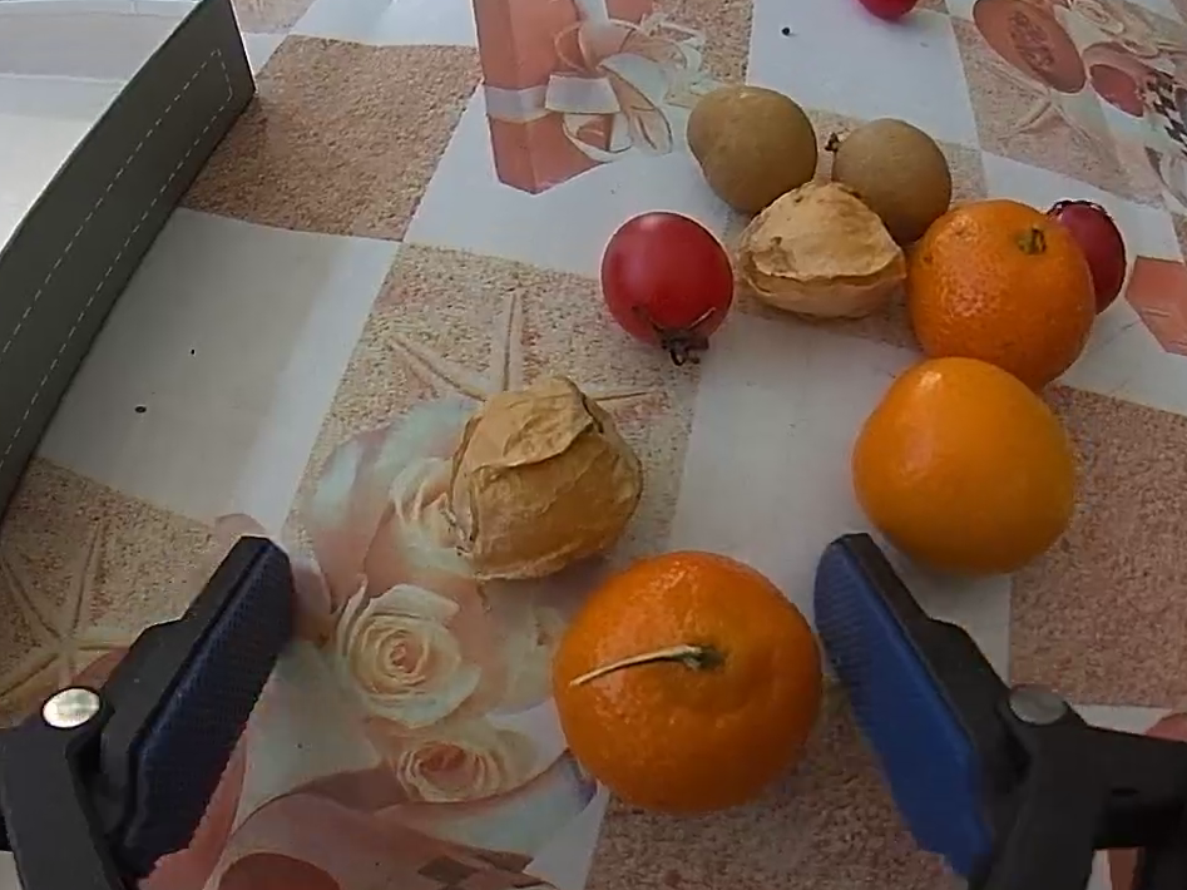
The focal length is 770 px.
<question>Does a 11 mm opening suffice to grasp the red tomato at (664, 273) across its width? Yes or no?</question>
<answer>No.</answer>
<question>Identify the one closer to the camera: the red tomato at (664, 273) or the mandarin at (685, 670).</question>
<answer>The mandarin.</answer>
